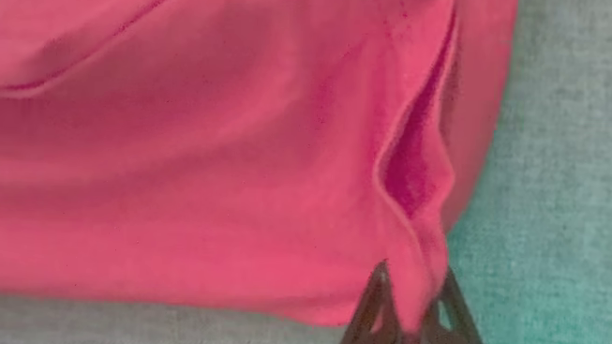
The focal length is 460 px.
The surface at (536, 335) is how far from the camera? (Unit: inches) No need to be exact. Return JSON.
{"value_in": 4}
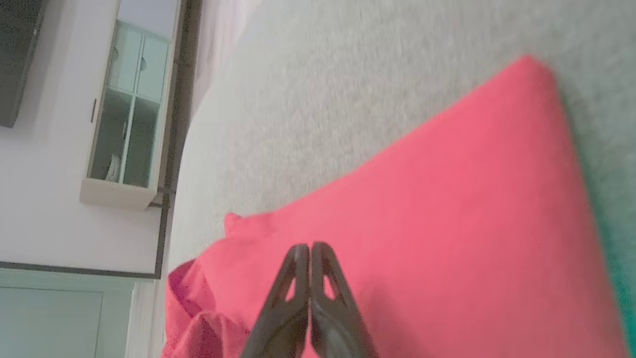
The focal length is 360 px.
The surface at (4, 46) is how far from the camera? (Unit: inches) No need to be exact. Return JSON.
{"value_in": 79}
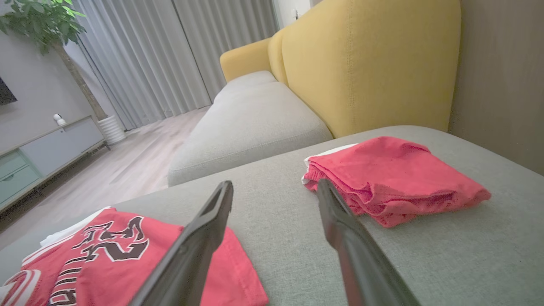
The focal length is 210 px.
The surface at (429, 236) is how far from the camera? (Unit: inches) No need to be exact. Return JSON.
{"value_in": 8}
